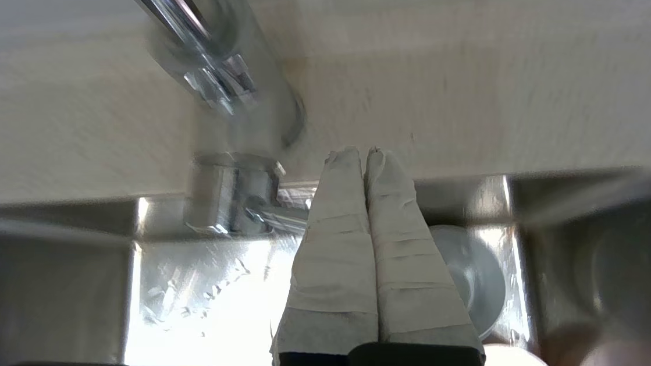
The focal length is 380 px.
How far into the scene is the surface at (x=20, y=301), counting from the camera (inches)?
Close to 13.1 in.
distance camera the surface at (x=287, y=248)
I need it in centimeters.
Approximately 46.7 cm.
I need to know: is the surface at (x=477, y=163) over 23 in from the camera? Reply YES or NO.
NO.
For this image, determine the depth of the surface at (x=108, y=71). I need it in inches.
About 11.1 in.
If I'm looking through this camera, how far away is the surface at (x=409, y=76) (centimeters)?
It's roughly 26.0 cm from the lens.
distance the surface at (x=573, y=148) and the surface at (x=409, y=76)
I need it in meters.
It comes to 0.117 m.
